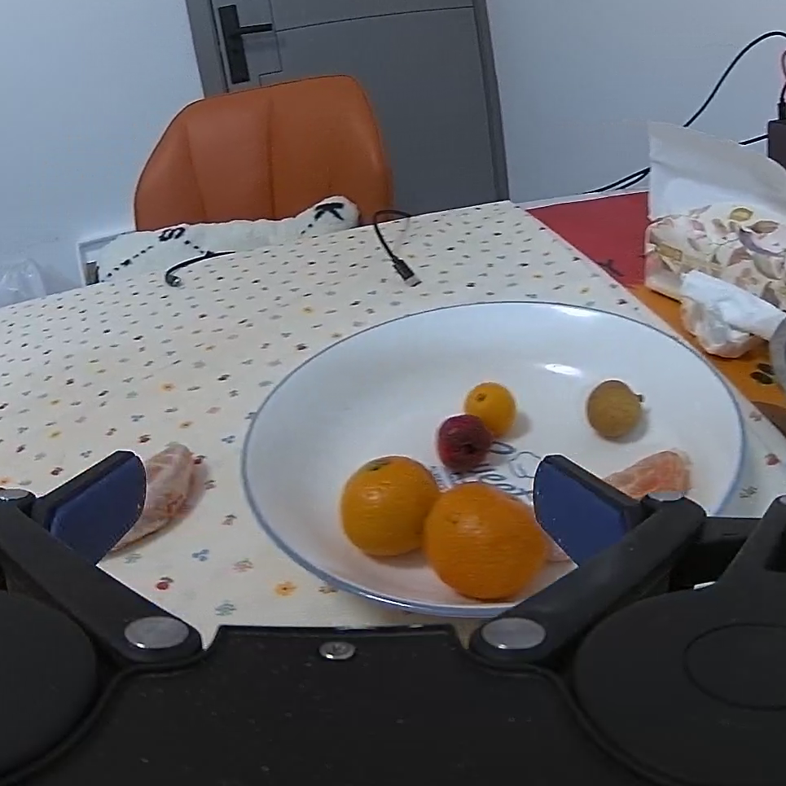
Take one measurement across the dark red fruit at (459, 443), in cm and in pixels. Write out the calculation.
True size ≈ 2.4 cm
Edge pixels: (436, 443), (490, 443)
Size in pixels = 490 - 436 = 54 px
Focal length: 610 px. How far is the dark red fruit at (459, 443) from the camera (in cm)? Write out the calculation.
Depth = focal length · true size / size in pixels = 610 · 2.4 / 54 = 27.1 cm
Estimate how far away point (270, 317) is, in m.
0.466
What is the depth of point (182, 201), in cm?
105.4
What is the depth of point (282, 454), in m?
0.258
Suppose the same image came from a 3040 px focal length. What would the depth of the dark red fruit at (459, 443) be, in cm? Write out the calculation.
Depth = focal length · true size / size in pixels = 3040 · 2.4 / 54 = 135.1 cm
